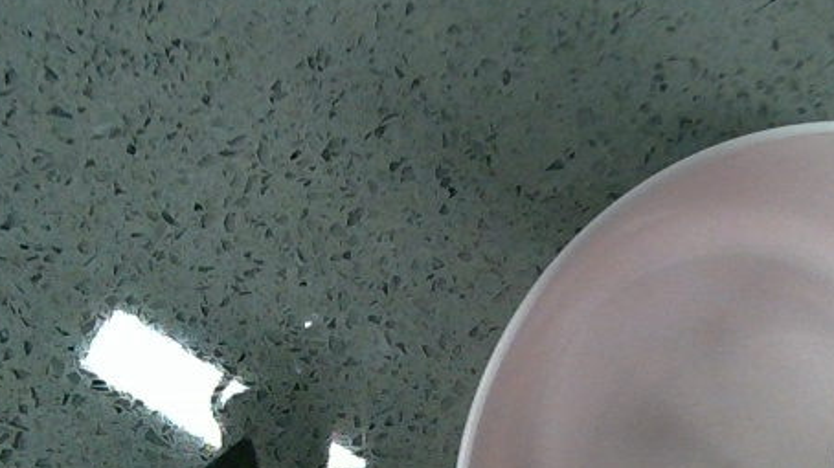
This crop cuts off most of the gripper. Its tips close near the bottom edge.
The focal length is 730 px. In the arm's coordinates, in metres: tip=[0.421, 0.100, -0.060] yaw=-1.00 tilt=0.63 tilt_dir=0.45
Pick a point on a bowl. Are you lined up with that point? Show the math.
Bowl: at (711, 434)
Going straight down, the gripper lands at: (495, 434)
Offset right in the image ≈ 0.043 m
Offset up in the image ≈ 0.000 m
Image right, in the arm's axes = (cos(yaw), sin(yaw)) = (cos(-1.00), sin(-1.00)) = (0.540, -0.841)
Image up, in the arm's axes = (-sin(yaw), cos(yaw)) = (0.841, 0.540)
Move = offset right * image right + offset up * image up = 0.043 * (0.540, -0.841) + 0.000 * (0.841, 0.540) = (0.023, -0.036) m
New position = tip + move = (0.421, 0.100) + (0.023, -0.036) = (0.444, 0.064) m
Length of the move = sqrt(0.023^2 + (-0.036)^2) = 0.043 m
Lined up (within 0.02 m)? 0.043 >= 0.02, so no
